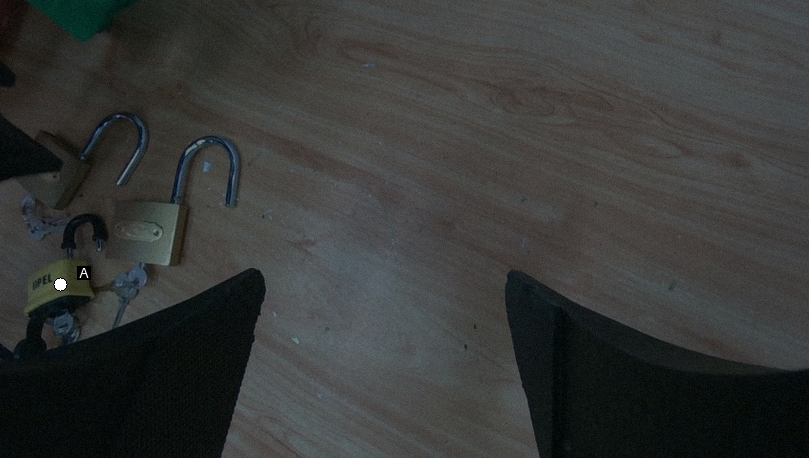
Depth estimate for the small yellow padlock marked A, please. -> 328 millimeters
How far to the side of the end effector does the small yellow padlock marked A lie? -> Left: 270 millimeters
